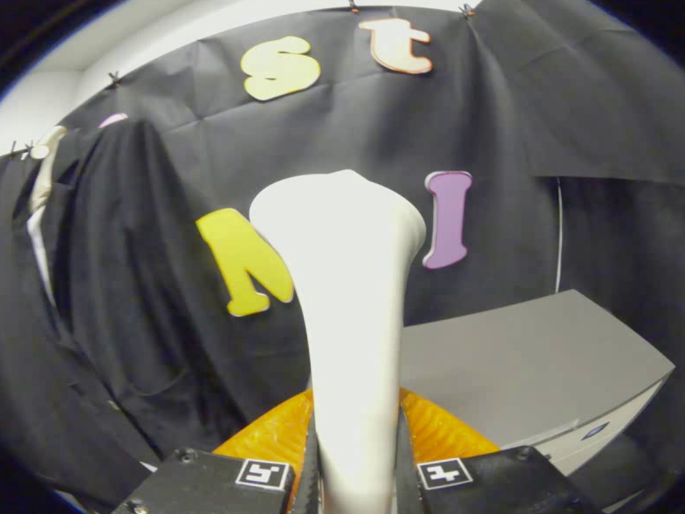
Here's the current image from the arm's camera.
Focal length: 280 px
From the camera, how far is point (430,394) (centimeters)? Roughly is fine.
Its depth is about 31 cm.

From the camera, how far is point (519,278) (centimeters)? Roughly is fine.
Its depth is about 71 cm.

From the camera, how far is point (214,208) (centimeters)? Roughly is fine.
Its depth is about 62 cm.

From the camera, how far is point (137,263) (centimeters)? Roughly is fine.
Its depth is about 24 cm.

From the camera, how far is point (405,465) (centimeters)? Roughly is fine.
Its depth is about 6 cm.

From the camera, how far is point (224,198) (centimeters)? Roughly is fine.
Its depth is about 62 cm.

